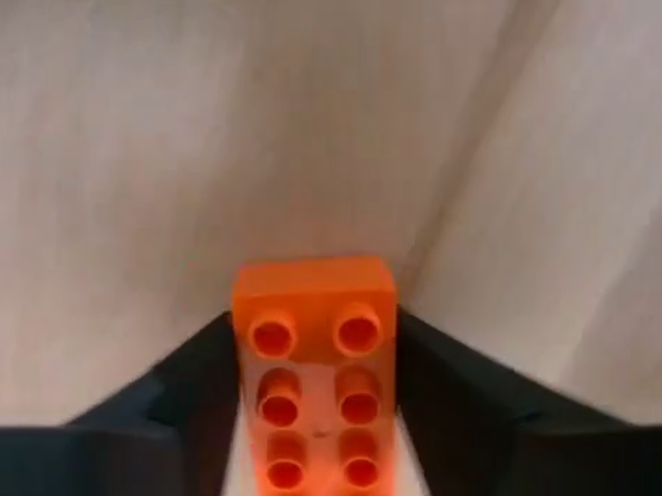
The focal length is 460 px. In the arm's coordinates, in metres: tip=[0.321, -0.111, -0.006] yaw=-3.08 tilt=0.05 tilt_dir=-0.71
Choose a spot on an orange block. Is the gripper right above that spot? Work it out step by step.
Orange block: at (312, 380)
Where the gripper would land: (313, 336)
Error right in the picture ~ -0.001 m
Error up in the picture ~ -0.001 m
Picture right, in the arm's axes = (cos(yaw), sin(yaw)) = (cos(-3.08), sin(-3.08)) = (-0.998, -0.062)
Picture up, in the arm's axes = (-sin(yaw), cos(yaw)) = (0.062, -0.998)
Move = error right * picture right + error up * picture up = -0.001 * (-0.998, -0.062) + (-0.001) * (0.062, -0.998) = (0.001, 0.001) m
Goal = tip + move = (0.321, -0.111) + (0.001, 0.001) = (0.322, -0.110) m
Distance to move = sqrt(0.001**2 + 0.001**2) = 0.001 m
Lined up (within 0.02 m)? 0.001 < 0.02, so yes
